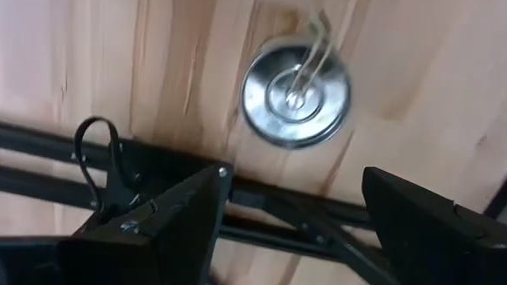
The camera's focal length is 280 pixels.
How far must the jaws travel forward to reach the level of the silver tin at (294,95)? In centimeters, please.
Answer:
10.1 centimeters.
